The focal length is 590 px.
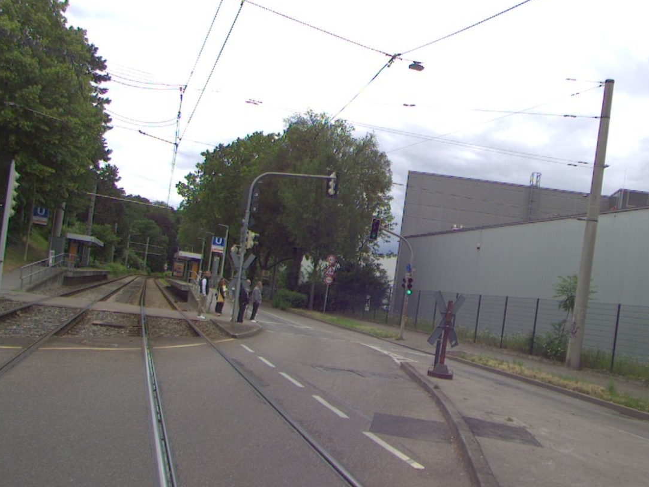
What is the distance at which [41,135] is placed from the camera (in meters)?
31.8

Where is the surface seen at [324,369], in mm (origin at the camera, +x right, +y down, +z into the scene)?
(15, 2691, 13099)

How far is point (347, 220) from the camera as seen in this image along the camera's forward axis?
44.9 m

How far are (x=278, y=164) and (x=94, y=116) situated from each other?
21.0 meters

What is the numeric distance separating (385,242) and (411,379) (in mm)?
48593

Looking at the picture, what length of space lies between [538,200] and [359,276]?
887 inches

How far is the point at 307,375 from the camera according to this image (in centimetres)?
1133

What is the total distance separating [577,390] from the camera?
51.5ft

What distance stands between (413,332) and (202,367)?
88.8 ft

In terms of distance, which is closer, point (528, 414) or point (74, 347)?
point (528, 414)

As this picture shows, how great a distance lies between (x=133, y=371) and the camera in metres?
9.17

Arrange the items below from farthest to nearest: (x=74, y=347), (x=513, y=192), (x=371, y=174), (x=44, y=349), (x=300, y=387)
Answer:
(x=371, y=174)
(x=513, y=192)
(x=74, y=347)
(x=44, y=349)
(x=300, y=387)

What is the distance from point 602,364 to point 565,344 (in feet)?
7.26

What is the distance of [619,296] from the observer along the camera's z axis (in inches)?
976

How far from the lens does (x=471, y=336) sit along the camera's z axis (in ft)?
99.9

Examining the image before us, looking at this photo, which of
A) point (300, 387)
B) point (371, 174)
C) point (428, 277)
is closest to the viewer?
point (300, 387)

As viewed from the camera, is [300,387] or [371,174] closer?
[300,387]

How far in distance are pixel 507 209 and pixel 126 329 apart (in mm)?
37711

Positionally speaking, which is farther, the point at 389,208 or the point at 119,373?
the point at 389,208

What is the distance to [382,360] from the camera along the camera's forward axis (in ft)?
56.6

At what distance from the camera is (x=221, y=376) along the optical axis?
9582mm

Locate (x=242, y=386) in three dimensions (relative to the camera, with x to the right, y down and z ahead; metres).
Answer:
(-1.19, 2.05, 8.93)

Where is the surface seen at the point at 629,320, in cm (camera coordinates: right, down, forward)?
(1323, 314, 2402)
